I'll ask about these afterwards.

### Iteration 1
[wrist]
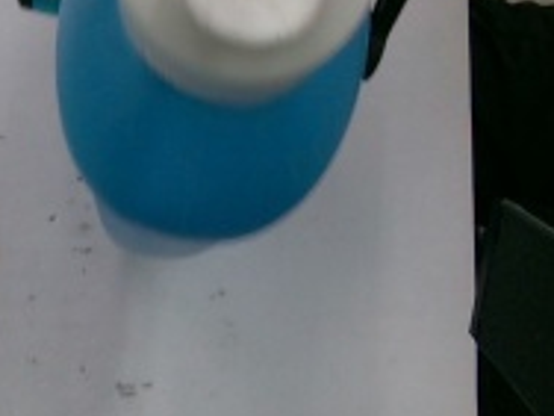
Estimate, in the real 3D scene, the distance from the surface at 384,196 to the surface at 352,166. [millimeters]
21

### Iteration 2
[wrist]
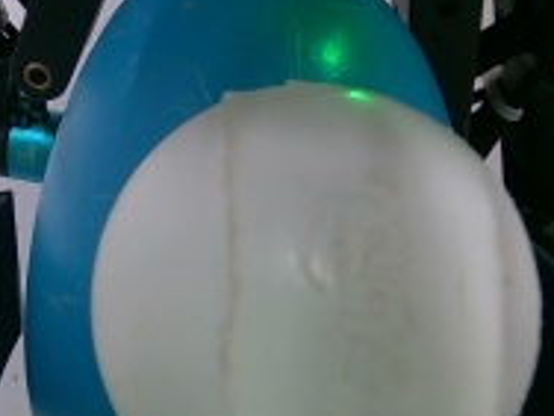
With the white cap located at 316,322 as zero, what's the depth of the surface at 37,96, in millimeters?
76
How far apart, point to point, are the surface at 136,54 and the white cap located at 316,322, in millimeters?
43

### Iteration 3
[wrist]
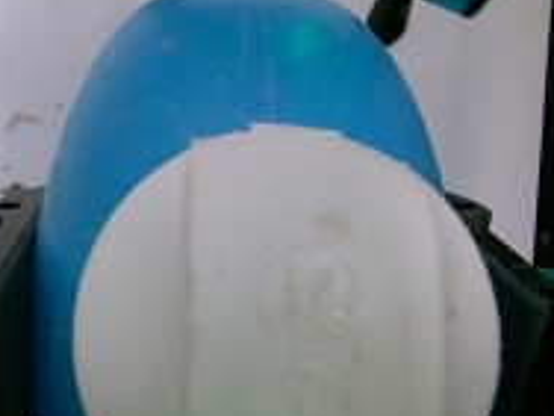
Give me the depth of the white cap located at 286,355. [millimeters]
54
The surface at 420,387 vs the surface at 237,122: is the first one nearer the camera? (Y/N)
Y
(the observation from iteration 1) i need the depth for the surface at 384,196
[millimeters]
312
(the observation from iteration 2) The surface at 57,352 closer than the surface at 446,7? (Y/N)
Y

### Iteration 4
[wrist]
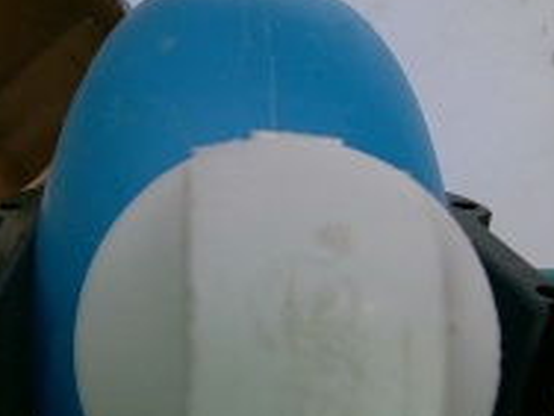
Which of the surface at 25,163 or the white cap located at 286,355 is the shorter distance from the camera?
white cap located at 286,355

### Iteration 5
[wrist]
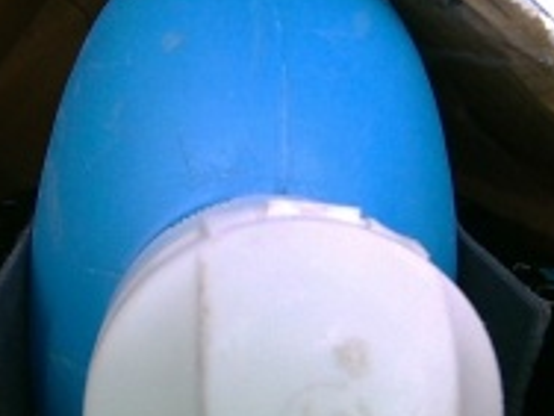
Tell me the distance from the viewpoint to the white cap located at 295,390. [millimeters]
57
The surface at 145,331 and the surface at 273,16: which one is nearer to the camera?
surface at 145,331
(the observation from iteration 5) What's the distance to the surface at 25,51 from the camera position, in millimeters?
227
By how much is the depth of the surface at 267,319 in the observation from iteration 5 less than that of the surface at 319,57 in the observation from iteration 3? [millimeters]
25
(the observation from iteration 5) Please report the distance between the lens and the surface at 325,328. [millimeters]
59
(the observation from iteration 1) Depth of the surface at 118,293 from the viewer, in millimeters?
281
